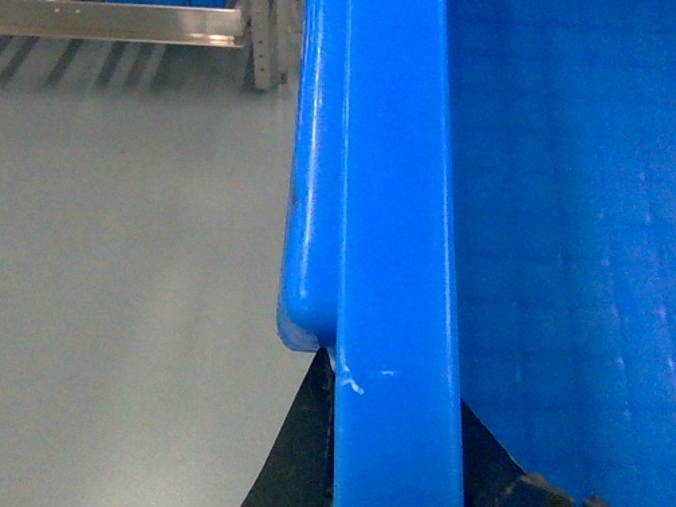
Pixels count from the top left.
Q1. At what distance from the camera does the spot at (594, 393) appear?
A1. Around 22 cm

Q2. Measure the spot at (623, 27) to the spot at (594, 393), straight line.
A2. Around 18 cm

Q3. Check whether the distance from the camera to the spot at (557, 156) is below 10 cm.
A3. No

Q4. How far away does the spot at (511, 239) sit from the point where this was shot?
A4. Around 24 cm

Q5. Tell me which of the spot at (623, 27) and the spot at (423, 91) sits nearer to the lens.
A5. The spot at (423, 91)

